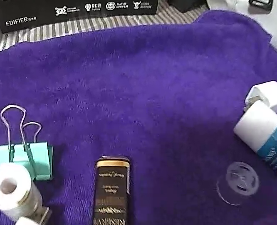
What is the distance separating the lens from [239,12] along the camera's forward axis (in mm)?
284

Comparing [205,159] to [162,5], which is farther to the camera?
[162,5]

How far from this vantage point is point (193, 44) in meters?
0.264

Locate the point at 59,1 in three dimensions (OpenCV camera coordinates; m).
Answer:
(-0.095, -0.143, 0.288)

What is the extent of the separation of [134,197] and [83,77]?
0.410 feet

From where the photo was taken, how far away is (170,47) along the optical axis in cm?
25.8

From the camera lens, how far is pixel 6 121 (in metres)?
0.196

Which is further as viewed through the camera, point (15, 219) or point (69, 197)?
point (69, 197)

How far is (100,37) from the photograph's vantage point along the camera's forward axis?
0.234 meters

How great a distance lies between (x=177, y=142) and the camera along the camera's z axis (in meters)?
0.197

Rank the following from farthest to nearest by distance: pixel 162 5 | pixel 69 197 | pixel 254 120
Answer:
pixel 162 5
pixel 254 120
pixel 69 197

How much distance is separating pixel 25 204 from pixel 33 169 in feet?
0.112

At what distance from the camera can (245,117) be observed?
7.28 inches

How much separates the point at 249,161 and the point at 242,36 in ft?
0.508

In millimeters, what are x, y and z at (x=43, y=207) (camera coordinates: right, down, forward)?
(-64, 61, 152)

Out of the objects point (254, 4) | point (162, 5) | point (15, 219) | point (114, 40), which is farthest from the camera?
point (162, 5)

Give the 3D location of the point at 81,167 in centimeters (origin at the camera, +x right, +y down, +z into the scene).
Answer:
(-4.1, 3.8, 17.5)

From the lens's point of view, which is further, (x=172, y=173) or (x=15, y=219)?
(x=172, y=173)

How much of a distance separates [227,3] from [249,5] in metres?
0.028

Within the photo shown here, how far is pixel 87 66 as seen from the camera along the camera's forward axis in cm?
23.7

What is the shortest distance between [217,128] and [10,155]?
6.47 inches

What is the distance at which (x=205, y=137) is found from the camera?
0.203m

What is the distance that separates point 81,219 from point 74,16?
0.847 feet
